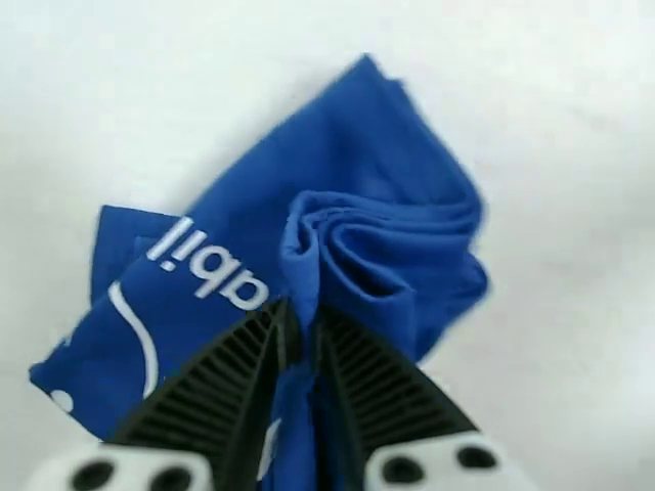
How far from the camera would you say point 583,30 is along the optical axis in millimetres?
147

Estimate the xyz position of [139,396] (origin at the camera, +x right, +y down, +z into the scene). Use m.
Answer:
(-0.067, 0.054, 0.166)

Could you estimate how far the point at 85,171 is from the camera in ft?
0.564

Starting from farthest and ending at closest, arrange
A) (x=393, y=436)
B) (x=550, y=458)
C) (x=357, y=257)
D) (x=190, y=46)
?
(x=550, y=458)
(x=190, y=46)
(x=357, y=257)
(x=393, y=436)

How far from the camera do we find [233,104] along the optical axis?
0.530 ft

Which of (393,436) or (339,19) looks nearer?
(393,436)

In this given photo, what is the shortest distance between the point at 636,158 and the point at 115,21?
0.599ft

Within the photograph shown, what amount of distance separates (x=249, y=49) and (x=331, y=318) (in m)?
0.095

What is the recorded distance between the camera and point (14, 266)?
185 millimetres

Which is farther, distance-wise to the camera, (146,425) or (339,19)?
(339,19)

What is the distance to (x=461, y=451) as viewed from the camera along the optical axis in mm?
77

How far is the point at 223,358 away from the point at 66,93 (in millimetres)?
120

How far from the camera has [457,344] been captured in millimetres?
185

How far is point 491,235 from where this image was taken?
17.1 cm

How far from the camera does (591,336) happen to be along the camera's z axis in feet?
0.594

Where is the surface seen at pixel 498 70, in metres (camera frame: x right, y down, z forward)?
(0.057, -0.058, 0.153)

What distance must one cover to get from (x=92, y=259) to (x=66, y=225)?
0.017m
